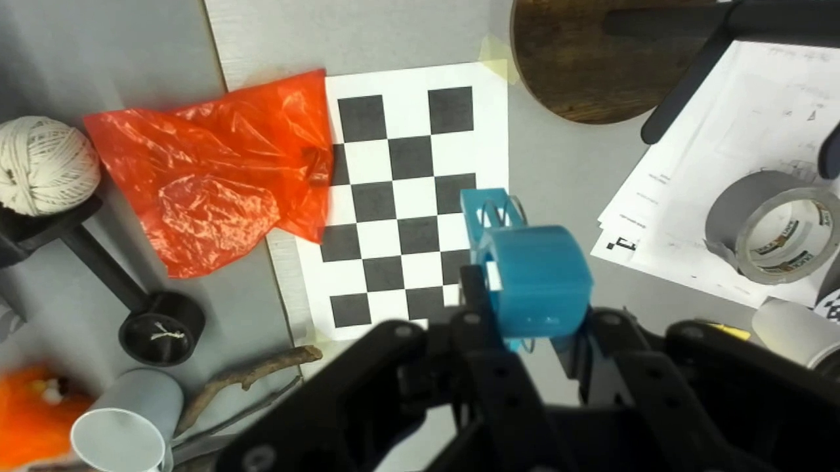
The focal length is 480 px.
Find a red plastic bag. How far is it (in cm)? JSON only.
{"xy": [220, 162], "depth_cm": 42.0}
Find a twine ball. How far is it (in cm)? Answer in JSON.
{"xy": [48, 155], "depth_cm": 37.1}
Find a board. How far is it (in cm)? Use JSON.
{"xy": [418, 118], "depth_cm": 43.6}
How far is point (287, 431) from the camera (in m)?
0.088
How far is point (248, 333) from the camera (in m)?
0.513
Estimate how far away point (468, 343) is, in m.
0.117
